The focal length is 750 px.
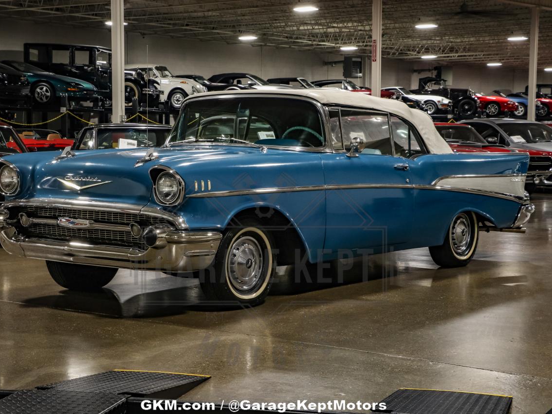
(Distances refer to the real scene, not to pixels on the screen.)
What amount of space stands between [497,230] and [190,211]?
374 centimetres

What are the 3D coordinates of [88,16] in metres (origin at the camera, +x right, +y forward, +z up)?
(-6.93, 27.60, 7.04)

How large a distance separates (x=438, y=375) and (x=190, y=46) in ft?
107

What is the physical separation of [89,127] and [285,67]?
101ft

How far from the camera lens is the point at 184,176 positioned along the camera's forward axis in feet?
15.7

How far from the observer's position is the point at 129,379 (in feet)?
11.3

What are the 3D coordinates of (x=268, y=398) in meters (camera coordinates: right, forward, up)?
(-0.03, 3.35, -0.86)

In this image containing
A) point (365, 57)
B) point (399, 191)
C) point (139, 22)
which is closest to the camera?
point (399, 191)

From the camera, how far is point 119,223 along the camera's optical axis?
493 cm

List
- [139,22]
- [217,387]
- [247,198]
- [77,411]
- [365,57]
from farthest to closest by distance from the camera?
[365,57], [139,22], [247,198], [217,387], [77,411]

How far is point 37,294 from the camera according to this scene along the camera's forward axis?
582cm

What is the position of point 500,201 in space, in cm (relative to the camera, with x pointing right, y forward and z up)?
(214, 717, 5)

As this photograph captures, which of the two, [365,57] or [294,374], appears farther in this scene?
[365,57]

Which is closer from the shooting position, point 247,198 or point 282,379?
point 282,379

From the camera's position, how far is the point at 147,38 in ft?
108

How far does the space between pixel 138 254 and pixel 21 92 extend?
45.4 feet

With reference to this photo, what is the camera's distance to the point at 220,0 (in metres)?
24.4

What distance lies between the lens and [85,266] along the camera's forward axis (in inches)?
235

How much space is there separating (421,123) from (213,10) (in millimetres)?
22021

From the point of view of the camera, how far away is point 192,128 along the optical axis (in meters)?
6.25

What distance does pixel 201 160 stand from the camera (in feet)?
16.3

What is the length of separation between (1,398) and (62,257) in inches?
80.7

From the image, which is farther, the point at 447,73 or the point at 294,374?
the point at 447,73
